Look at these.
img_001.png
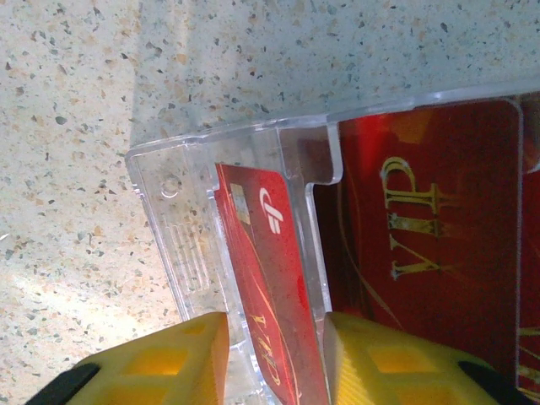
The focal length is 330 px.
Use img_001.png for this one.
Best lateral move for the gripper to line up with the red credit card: right.
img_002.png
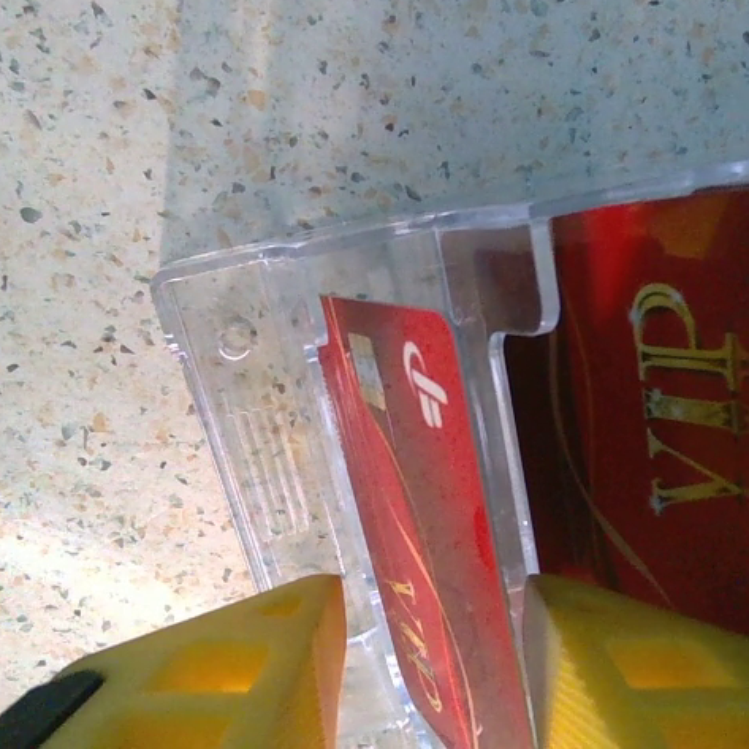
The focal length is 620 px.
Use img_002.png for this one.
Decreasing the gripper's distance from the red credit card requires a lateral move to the right.
